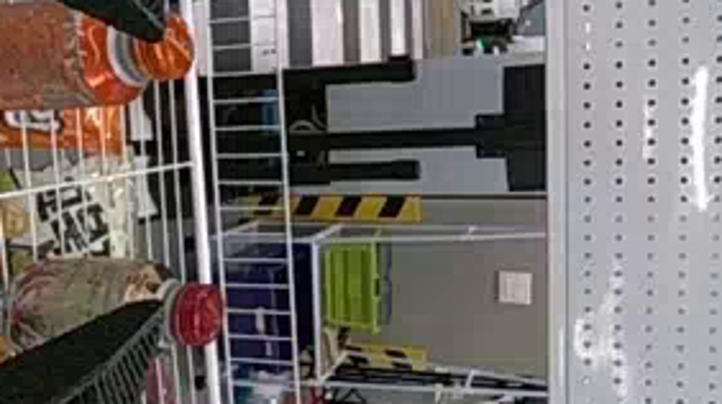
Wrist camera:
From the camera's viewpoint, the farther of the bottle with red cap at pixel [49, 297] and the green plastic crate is the green plastic crate.
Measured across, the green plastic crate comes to 210 mm.
